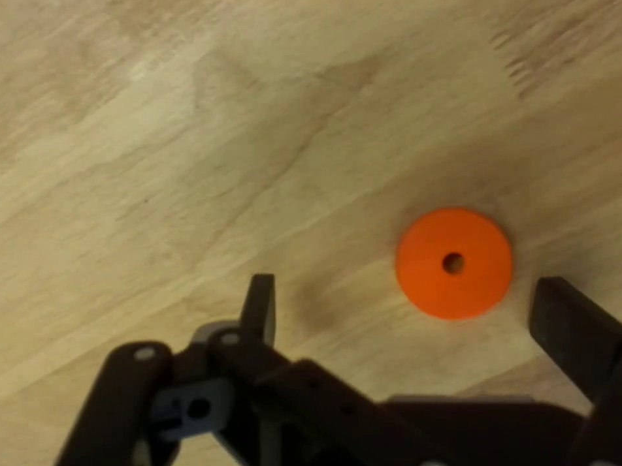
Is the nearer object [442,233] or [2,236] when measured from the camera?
[442,233]

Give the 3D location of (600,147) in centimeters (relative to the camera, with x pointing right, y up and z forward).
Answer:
(9.1, 2.7, 15.0)

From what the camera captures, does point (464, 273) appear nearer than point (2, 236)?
Yes

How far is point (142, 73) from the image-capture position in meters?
0.175

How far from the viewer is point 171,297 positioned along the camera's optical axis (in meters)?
0.183

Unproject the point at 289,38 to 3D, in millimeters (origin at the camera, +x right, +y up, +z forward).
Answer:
(-7, 66, 164)

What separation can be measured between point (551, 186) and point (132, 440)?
139 mm

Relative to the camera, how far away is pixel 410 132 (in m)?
0.160

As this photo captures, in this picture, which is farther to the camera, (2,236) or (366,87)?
(2,236)

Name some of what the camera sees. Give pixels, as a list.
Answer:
- orange ring (455, 290)

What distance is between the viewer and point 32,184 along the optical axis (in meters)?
0.188

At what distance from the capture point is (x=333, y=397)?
0.087 meters

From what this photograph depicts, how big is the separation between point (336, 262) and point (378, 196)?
0.027m

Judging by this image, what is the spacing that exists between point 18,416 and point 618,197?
0.243 metres

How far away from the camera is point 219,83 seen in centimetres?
17.0

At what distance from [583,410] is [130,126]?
18.8 cm

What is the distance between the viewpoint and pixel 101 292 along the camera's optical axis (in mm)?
188

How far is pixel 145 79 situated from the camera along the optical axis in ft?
0.574
